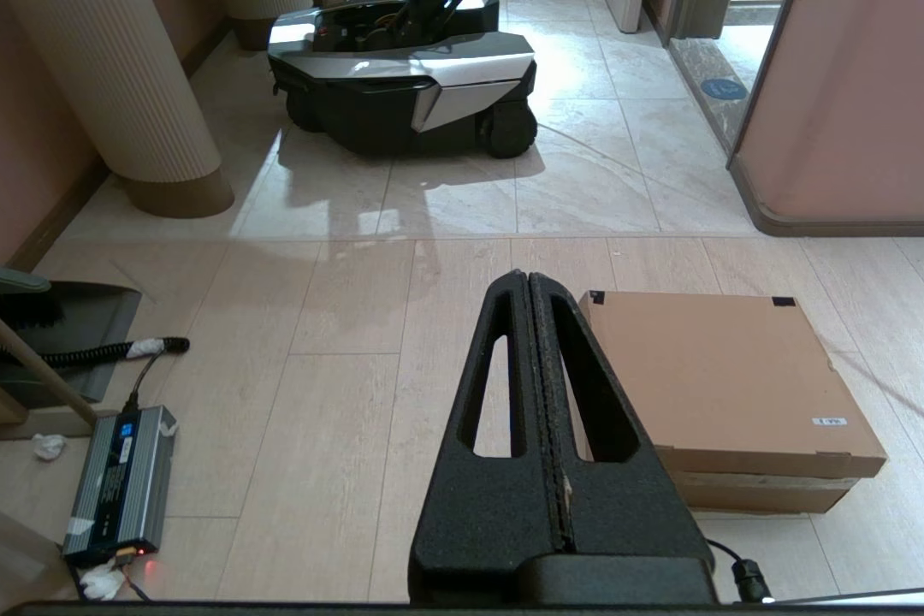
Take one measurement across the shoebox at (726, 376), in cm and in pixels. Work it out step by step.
Actual size ~ 36.1 cm
Edge pixels: (679, 294), (805, 511)
Size in pixels = sqrt((805 - 679)**2 + (511 - 294)**2) = 251 px
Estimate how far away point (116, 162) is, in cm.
121.2
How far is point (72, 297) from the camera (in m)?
1.08
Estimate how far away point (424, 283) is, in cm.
111.3
